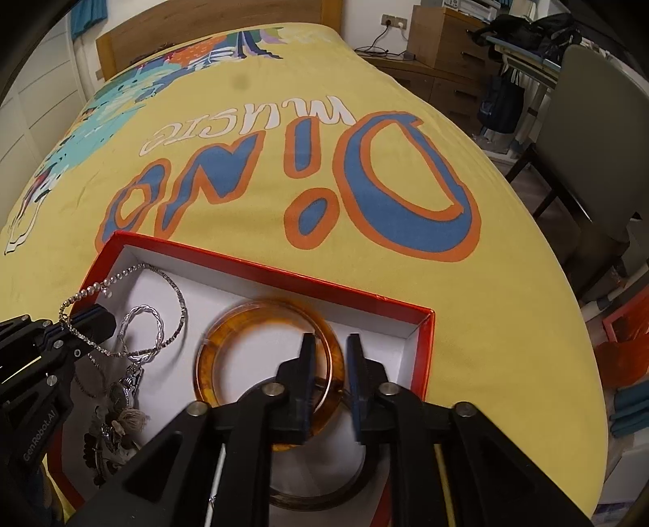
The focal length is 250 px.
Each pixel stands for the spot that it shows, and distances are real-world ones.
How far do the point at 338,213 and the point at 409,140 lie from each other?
0.485 feet

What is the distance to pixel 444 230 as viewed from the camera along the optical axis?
0.167m

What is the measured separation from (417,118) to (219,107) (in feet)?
0.957

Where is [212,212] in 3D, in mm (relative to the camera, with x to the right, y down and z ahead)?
(-88, -48, 167)

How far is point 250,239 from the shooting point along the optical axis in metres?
0.156

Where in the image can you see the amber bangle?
(227, 328)

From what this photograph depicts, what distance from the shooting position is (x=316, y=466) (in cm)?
9.7

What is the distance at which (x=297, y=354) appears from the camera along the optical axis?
125 mm

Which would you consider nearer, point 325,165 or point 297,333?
point 297,333

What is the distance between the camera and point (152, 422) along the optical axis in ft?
0.332

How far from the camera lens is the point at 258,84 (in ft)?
1.146

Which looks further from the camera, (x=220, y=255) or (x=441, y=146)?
(x=441, y=146)

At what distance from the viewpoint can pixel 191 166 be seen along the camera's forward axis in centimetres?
19.5

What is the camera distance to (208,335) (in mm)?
118

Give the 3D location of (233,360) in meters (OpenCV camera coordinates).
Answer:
(-0.052, 0.045, 0.123)

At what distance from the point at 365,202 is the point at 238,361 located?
0.132 metres

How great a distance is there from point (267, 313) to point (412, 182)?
0.155 metres

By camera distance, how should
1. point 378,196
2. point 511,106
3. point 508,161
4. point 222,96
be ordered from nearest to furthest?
point 378,196, point 222,96, point 511,106, point 508,161
